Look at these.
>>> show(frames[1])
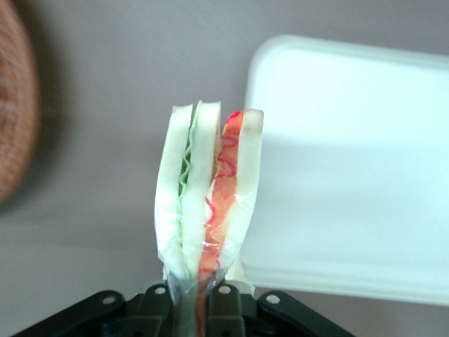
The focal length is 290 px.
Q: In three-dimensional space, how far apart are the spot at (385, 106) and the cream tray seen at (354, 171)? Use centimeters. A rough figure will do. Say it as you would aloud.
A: seven centimetres
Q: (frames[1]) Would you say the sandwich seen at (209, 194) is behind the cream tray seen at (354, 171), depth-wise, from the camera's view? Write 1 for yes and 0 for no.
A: 0
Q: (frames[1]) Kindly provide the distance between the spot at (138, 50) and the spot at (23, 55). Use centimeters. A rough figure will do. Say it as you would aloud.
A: nine centimetres
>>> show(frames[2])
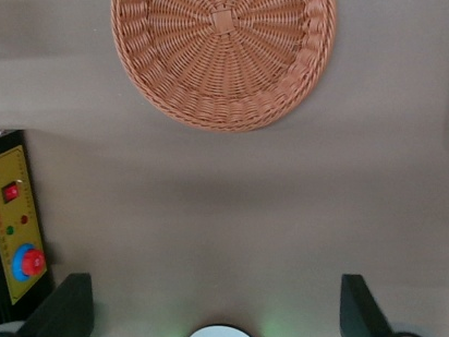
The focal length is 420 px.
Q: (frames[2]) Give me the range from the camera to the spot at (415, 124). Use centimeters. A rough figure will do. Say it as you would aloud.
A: fifty-nine centimetres
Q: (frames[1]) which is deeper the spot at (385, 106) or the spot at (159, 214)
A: the spot at (385, 106)
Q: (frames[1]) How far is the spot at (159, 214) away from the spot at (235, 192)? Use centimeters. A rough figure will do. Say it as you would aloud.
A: three centimetres
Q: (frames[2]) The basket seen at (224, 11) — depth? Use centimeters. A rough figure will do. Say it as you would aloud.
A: fifty-eight centimetres
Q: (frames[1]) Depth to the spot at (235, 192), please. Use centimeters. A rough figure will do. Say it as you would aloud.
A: eleven centimetres
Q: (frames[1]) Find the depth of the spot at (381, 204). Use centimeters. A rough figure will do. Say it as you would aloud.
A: thirty-two centimetres
